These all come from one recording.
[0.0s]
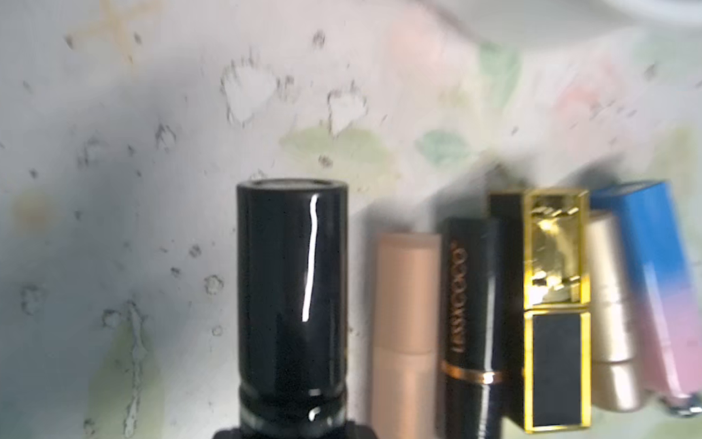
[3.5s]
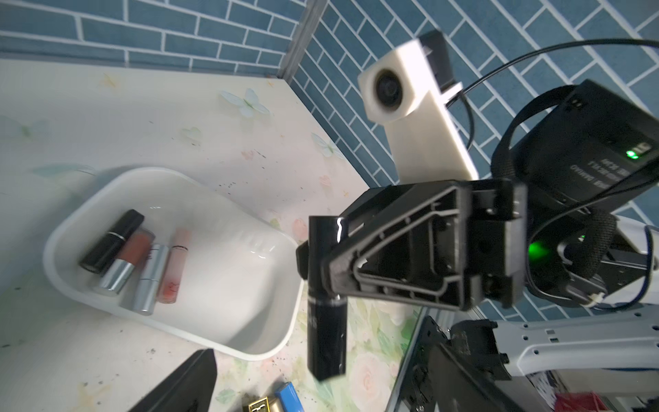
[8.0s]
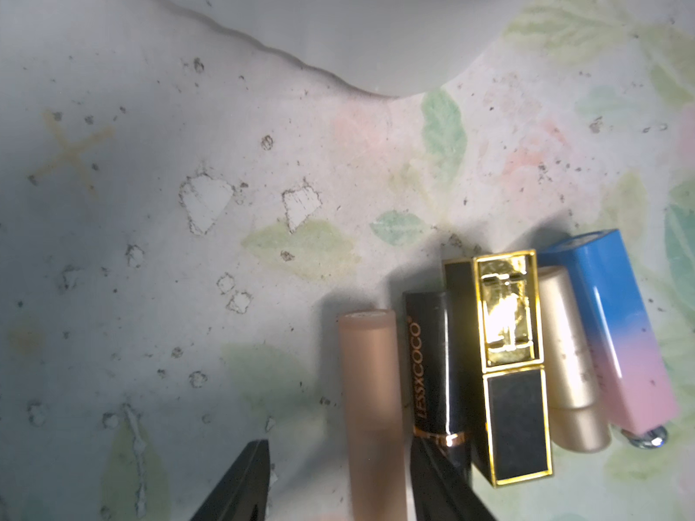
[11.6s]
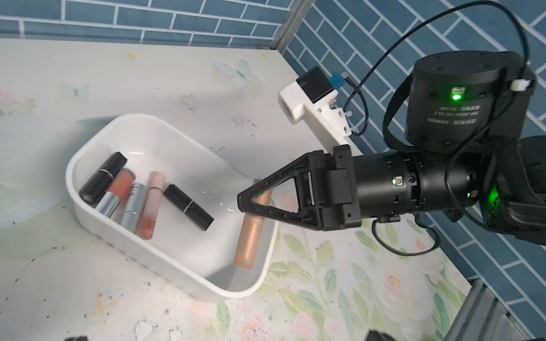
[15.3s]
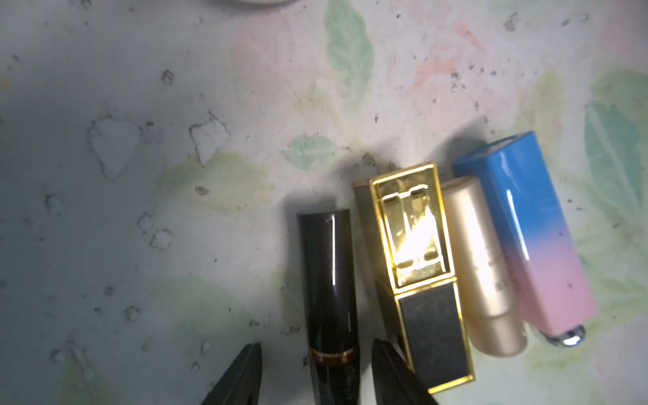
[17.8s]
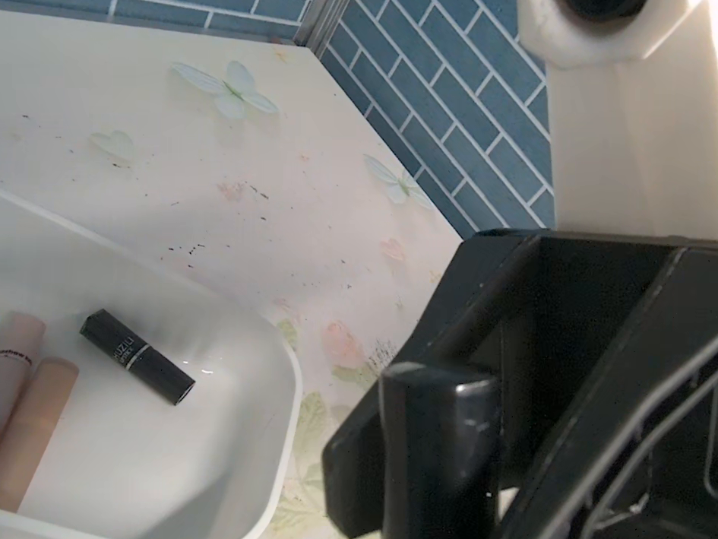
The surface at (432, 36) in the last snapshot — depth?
70.9cm
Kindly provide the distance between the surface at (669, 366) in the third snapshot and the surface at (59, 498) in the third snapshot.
25.2cm
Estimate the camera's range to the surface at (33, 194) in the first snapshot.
13.6cm
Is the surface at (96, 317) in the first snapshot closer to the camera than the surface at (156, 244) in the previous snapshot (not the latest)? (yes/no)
no
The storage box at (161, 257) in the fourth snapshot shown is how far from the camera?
28.3cm
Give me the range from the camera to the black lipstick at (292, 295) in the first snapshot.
7.9cm
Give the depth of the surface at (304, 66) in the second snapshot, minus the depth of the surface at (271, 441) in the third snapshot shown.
58.3cm
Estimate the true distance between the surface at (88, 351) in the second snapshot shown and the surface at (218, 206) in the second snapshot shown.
19.5cm
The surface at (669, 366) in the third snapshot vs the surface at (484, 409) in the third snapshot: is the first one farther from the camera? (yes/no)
yes
